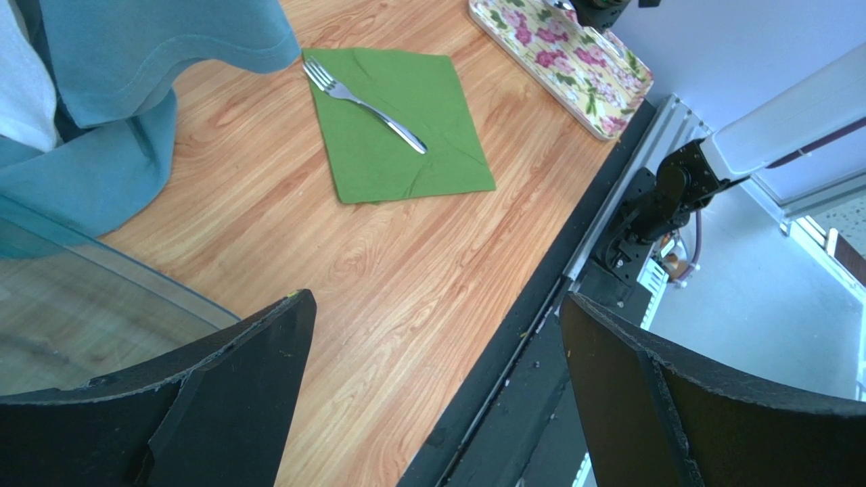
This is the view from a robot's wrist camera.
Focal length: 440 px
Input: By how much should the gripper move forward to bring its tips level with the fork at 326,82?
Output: The axial distance from the jaws to the fork at 326,82 is 38.3 centimetres.
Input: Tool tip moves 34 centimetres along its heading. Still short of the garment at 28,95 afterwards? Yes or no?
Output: No
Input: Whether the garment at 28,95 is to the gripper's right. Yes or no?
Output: No
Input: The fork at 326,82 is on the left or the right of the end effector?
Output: Aligning the TCP with the fork at 326,82 requires a shift to the left.
